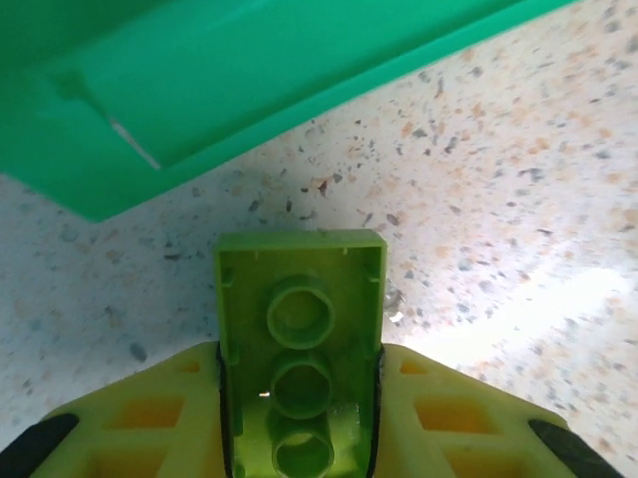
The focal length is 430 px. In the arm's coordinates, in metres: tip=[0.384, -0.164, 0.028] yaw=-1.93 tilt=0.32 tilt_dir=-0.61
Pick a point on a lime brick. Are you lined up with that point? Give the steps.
Lime brick: at (300, 281)
Going straight down, the gripper lands at: (300, 370)
Error right in the image: about 0.000 m
Error up in the image: about 0.023 m
Image right, in the arm's axes = (cos(yaw), sin(yaw)) = (cos(-1.93), sin(-1.93)) = (-0.352, -0.936)
Image up, in the arm's axes = (-sin(yaw), cos(yaw)) = (0.936, -0.352)
Move = error right * image right + error up * image up = 0.000 * (-0.352, -0.936) + 0.023 * (0.936, -0.352) = (0.022, -0.008) m
Target = tip + move = (0.384, -0.164) + (0.022, -0.008) = (0.406, -0.172) m
Distance to move = sqrt(0.022^2 + (-0.008)^2) = 0.023 m
Lined up (within 0.02 m)? 0.023 >= 0.02, so no
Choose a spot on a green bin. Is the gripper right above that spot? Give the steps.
Green bin: at (219, 49)
Going straight down, the gripper lands at: (300, 370)
Error right in the image: about -0.012 m
Error up in the image: about 0.061 m
Image right, in the arm's axes = (cos(yaw), sin(yaw)) = (cos(-1.93), sin(-1.93)) = (-0.352, -0.936)
Image up, in the arm's axes = (-sin(yaw), cos(yaw)) = (0.936, -0.352)
Move = error right * image right + error up * image up = -0.012 * (-0.352, -0.936) + 0.061 * (0.936, -0.352) = (0.061, -0.010) m
Target = tip + move = (0.384, -0.164) + (0.061, -0.010) = (0.445, -0.174) m
Distance to move = sqrt(0.061^2 + (-0.010)^2) = 0.062 m
Lined up (within 0.02 m)? 0.062 >= 0.02, so no
